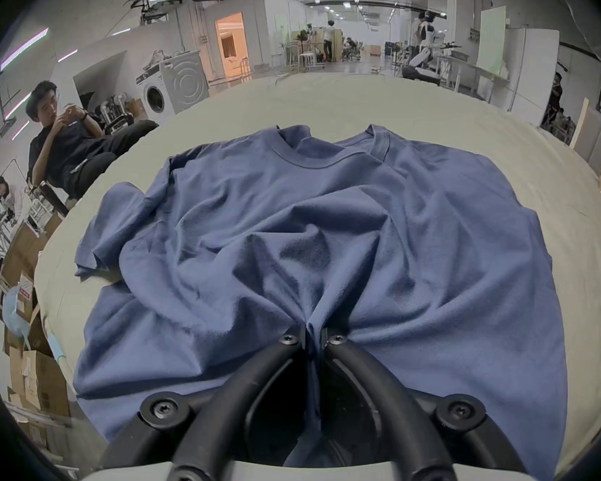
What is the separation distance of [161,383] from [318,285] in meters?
0.13

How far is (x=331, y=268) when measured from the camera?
13.0 centimetres

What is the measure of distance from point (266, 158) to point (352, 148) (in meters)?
0.10

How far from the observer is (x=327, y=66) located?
158.54 inches

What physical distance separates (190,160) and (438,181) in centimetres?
30.2

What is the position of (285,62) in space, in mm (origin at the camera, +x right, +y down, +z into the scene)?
(-522, -5185, 4513)

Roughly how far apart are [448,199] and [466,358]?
137mm

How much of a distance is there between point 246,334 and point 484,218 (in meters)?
0.21

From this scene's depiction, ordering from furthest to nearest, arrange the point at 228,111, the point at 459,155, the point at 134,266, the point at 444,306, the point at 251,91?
1. the point at 251,91
2. the point at 228,111
3. the point at 459,155
4. the point at 134,266
5. the point at 444,306

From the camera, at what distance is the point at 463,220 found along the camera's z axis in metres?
0.14

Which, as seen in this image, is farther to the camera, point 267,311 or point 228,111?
point 228,111

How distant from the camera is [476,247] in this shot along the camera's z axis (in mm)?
122

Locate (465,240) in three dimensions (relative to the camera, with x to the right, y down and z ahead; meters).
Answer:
(0.128, 0.001, 0.126)

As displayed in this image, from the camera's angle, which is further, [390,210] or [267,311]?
[390,210]

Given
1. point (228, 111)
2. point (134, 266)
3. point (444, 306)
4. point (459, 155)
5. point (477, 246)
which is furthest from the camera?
point (228, 111)

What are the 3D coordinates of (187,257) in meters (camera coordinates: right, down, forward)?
(-0.092, 0.014, 0.151)

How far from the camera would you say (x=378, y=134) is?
8.45 inches

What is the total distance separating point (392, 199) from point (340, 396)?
0.15 m

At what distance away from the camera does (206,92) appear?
5.884ft

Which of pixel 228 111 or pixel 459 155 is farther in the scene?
pixel 228 111

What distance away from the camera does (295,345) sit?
3.27 inches

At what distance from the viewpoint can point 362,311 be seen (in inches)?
4.26

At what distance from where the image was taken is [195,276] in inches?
5.30
